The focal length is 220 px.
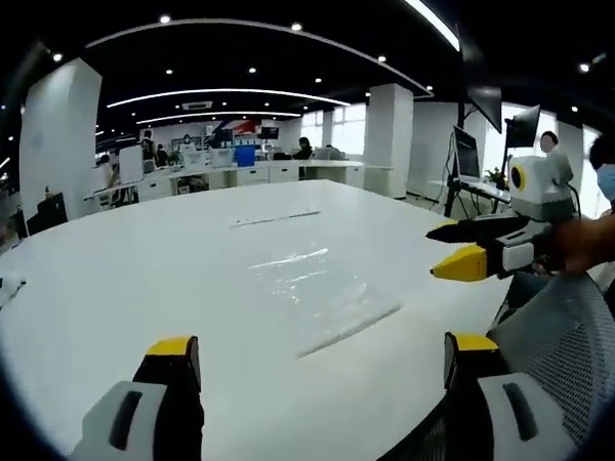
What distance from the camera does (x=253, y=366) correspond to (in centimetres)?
19.3

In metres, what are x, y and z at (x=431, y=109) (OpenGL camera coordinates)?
(2.910, 2.959, -3.988)

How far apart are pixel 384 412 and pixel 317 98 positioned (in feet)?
20.980

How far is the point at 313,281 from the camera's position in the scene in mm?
349

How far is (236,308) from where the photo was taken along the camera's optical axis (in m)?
0.279

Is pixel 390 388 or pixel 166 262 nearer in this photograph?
pixel 390 388

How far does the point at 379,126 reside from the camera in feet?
13.379

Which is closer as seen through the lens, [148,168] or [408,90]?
[148,168]

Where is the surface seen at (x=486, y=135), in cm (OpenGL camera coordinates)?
(370.4, 204.9, -305.2)

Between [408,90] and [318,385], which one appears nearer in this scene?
[318,385]

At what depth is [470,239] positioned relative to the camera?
194 mm

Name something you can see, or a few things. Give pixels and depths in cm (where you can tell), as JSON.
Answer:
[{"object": "clear resealable bag", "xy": [318, 294]}, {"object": "thin strip", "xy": [274, 217], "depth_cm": 64.9}, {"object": "white table", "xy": [138, 288], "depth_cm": 28.8}]

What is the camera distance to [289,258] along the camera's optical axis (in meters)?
0.419

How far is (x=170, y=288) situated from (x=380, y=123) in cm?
476.7

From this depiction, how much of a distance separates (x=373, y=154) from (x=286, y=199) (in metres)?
4.113

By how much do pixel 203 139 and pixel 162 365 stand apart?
6.727 meters

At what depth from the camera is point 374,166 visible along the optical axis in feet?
12.073

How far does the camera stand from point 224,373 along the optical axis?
179mm
